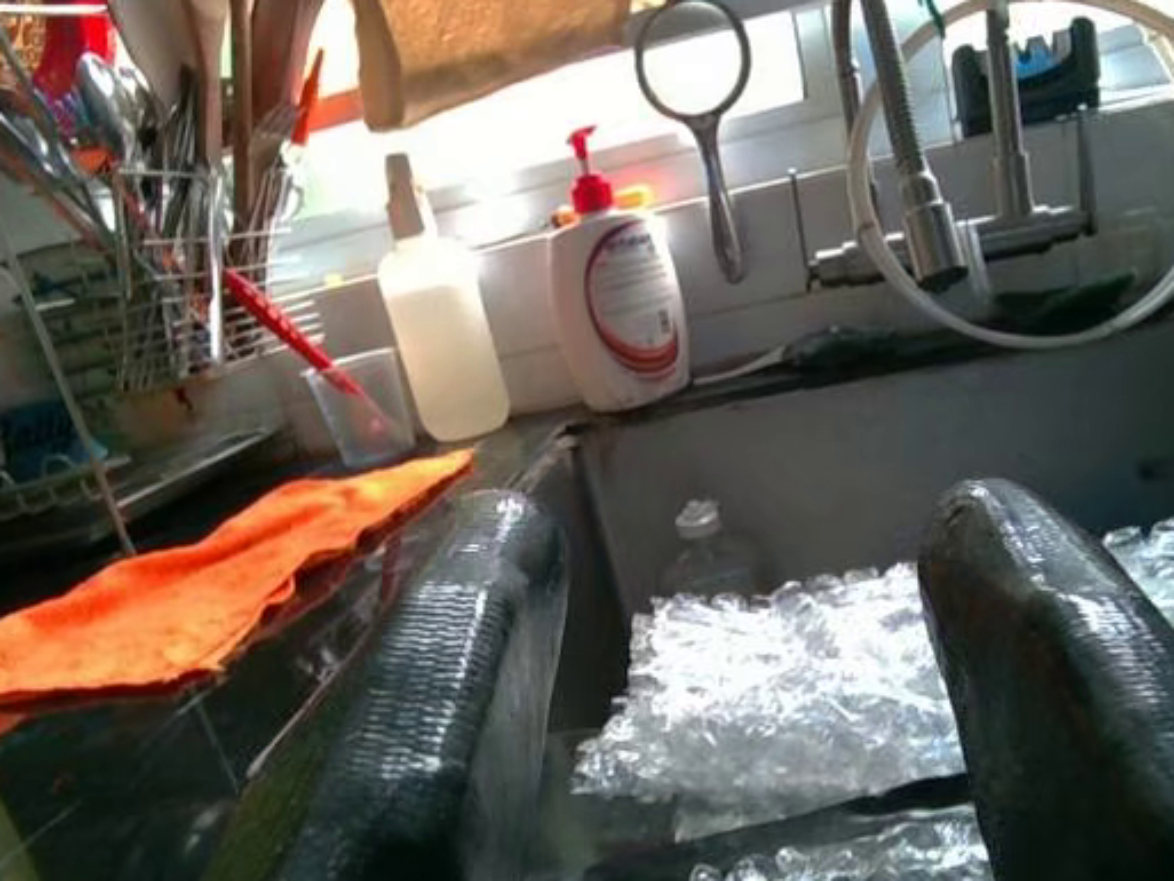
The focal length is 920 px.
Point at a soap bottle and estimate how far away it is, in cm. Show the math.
Location: (429, 273)
Endpoints: (387, 306), (478, 285)
Span in pixels = sqrt((478 - 387)^2 + (306 - 285)^2) = 93 px
Actual span: about 6.7 cm
Depth = focal length * actual span / span in pixels = 920 * 6.7 / 93 = 66.3 cm
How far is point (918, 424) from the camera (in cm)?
62.0
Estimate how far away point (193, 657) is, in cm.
35.9
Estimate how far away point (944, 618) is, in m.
0.10
